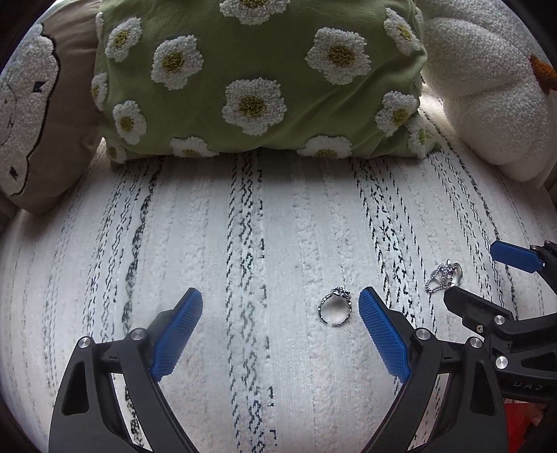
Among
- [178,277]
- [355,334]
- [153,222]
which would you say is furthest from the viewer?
[153,222]

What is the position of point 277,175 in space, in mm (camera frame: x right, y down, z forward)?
(0, -48, 180)

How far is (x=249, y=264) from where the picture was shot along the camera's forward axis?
0.474 ft

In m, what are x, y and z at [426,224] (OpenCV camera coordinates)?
(0.128, -0.006, 0.151)

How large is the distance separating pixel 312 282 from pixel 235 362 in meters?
0.07

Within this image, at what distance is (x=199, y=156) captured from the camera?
7.00 inches

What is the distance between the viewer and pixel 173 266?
14.6 cm

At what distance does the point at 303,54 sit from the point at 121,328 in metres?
0.24

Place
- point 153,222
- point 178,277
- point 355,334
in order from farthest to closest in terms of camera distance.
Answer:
1. point 153,222
2. point 178,277
3. point 355,334

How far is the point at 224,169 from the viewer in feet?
0.61

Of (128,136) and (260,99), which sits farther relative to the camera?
(128,136)

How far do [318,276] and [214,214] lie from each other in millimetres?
93

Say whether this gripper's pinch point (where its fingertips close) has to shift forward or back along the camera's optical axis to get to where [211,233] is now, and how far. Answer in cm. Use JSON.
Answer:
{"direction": "forward", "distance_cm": 2.6}

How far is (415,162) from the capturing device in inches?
7.27

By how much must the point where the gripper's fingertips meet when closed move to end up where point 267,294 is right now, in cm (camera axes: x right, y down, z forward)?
(-0.6, 0.6, 0.4)

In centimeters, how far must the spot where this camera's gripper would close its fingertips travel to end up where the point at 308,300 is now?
2.2

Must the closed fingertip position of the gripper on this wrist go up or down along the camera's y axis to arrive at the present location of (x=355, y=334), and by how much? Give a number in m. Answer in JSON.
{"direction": "down", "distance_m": 0.031}

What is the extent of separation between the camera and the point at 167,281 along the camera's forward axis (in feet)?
0.46

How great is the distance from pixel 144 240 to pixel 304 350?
0.15 meters

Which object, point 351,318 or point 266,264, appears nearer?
point 351,318

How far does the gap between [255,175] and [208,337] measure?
0.13 meters

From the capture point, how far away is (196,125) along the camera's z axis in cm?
14.6

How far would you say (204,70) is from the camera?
0.11 m

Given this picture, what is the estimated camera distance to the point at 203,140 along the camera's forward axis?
157mm

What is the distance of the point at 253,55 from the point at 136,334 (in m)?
0.17

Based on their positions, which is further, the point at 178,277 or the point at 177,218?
the point at 177,218

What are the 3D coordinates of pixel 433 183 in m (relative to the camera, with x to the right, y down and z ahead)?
(0.159, -0.049, 0.172)
